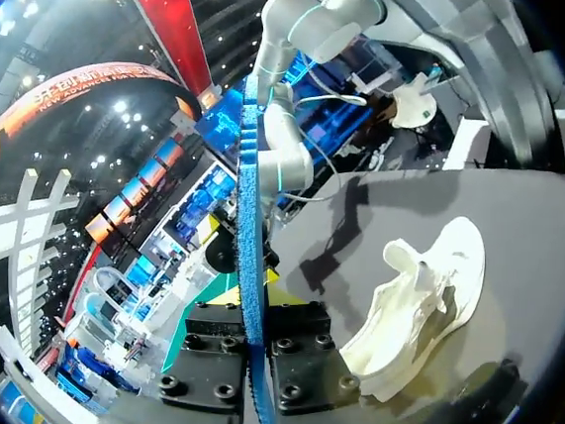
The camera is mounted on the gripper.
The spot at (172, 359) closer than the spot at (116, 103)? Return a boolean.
true
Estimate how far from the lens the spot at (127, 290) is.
approximately 15.4 feet
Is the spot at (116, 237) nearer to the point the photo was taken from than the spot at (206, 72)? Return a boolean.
false
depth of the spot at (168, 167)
approximately 18.8 feet
